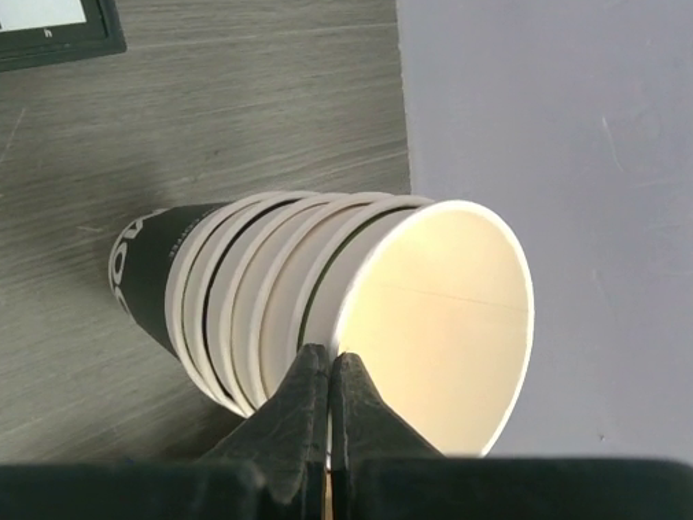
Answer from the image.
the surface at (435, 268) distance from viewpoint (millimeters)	202
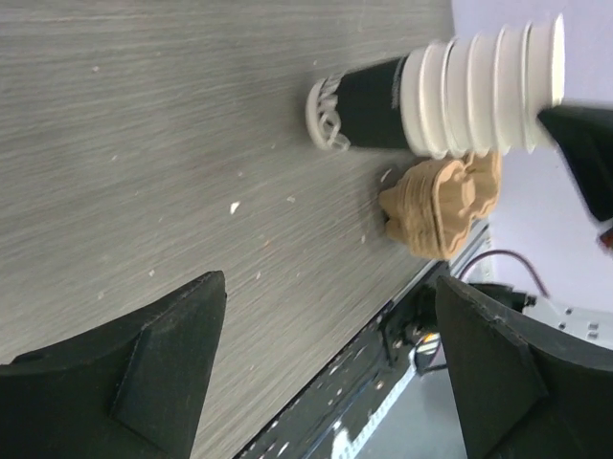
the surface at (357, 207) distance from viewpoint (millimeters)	462
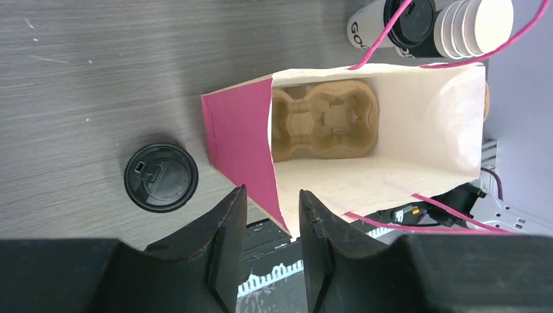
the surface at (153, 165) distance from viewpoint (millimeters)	373
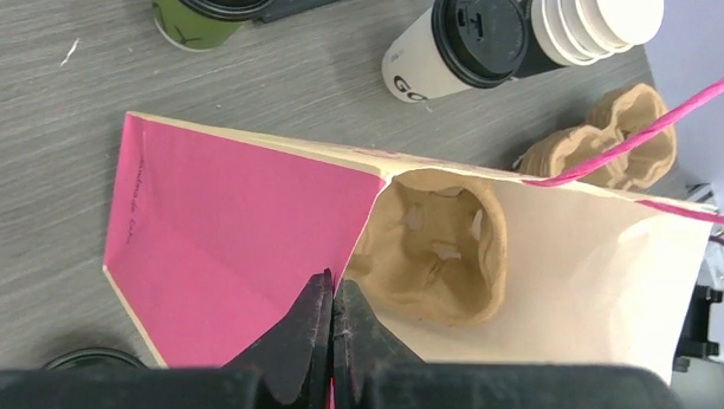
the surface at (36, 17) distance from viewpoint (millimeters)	362
